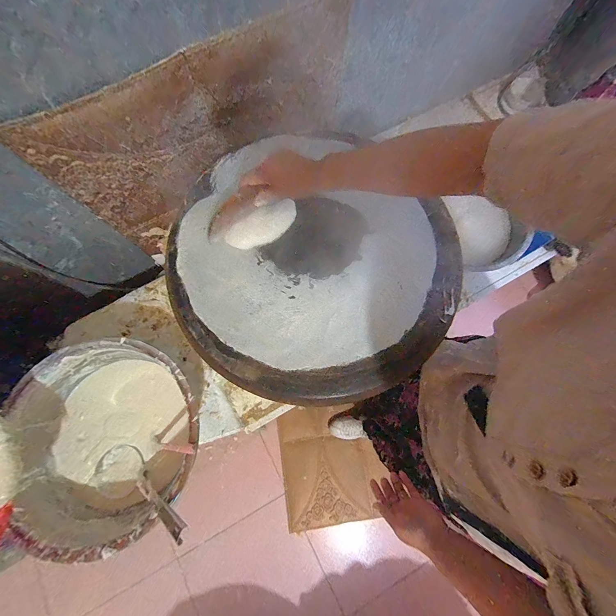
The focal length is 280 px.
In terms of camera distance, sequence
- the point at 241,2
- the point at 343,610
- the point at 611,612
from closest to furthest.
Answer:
the point at 611,612
the point at 241,2
the point at 343,610

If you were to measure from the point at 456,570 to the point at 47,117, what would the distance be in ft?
3.053

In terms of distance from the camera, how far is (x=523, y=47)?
820mm

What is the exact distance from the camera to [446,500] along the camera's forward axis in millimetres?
532

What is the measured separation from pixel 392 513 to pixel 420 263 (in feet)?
1.522

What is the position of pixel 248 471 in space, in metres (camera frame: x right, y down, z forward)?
(-0.266, 0.731, 1.238)

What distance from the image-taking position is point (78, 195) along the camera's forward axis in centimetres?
60.5

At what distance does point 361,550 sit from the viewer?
1150 mm

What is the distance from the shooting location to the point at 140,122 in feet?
1.729

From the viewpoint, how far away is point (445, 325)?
1.584ft

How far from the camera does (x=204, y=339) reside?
47.3 cm

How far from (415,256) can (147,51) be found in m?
0.567

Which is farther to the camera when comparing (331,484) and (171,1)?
(331,484)

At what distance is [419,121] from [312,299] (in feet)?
2.835

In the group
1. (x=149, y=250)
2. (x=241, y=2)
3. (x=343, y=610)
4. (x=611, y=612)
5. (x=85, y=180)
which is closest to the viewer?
(x=611, y=612)

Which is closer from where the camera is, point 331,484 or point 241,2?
point 241,2

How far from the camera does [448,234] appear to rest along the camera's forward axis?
0.533 m

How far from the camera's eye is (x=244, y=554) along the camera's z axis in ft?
3.679

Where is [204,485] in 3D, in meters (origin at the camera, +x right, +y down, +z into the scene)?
(-0.450, 0.776, 1.206)

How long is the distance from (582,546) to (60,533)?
82.2 centimetres

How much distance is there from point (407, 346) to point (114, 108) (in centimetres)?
65.7

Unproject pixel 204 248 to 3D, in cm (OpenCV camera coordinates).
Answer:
(-18.9, -10.8, 50.5)

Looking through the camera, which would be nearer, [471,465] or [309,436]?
[471,465]
